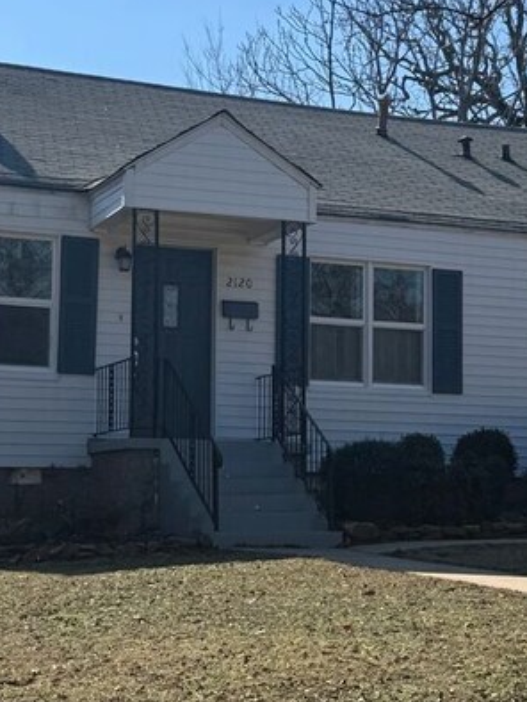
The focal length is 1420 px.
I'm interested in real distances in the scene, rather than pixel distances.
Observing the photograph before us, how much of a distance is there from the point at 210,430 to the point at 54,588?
6047 millimetres

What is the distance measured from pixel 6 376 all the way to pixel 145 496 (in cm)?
213

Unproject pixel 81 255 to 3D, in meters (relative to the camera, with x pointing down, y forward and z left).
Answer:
(-1.02, 15.23, 1.94)

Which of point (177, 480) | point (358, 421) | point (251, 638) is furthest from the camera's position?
point (358, 421)

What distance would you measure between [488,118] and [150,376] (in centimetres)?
1730

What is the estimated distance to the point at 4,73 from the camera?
59.7ft

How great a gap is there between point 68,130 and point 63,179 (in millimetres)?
1749

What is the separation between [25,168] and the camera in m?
15.5

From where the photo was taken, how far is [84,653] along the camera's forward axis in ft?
23.2

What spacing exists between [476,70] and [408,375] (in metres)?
14.5

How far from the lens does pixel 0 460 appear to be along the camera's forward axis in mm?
14817

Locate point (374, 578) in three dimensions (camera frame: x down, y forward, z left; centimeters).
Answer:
(159, 991, -78)

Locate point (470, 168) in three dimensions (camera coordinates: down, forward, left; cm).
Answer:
(-249, 1936, -283)

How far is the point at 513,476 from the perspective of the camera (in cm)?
1608

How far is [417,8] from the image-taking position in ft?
21.5

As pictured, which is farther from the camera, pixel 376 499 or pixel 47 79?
pixel 47 79

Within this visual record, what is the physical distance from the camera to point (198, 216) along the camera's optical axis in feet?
49.2

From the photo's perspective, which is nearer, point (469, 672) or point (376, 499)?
point (469, 672)

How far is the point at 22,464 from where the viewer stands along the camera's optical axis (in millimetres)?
14865

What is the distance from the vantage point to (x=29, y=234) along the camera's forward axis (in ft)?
49.7

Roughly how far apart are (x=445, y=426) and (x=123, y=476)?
4468mm

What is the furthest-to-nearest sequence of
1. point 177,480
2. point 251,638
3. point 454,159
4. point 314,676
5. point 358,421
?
point 454,159 > point 358,421 > point 177,480 > point 251,638 > point 314,676

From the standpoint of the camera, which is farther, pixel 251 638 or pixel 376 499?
pixel 376 499
